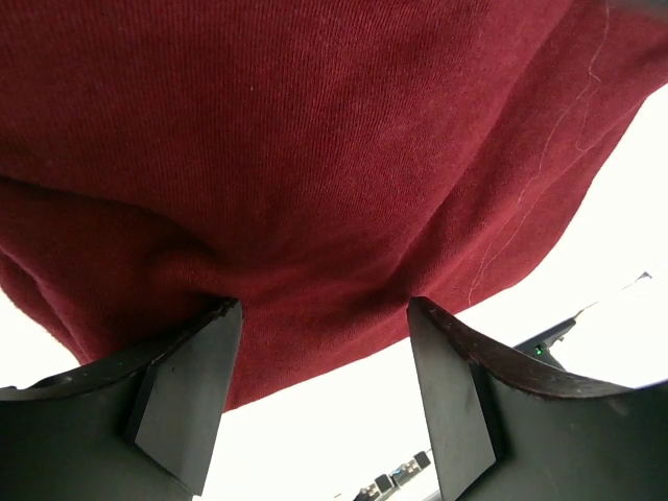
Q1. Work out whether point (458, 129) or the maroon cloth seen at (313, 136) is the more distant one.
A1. Point (458, 129), by depth.

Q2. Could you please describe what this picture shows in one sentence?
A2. A gripper with two dark fingers is positioned over a rumpled dark red fabric on a white surface, with small bits of electronic-looking equipment near the lower right.

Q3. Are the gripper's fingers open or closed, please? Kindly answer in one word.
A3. Open

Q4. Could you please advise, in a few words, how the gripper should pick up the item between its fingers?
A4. Pinch a raised fold gently.

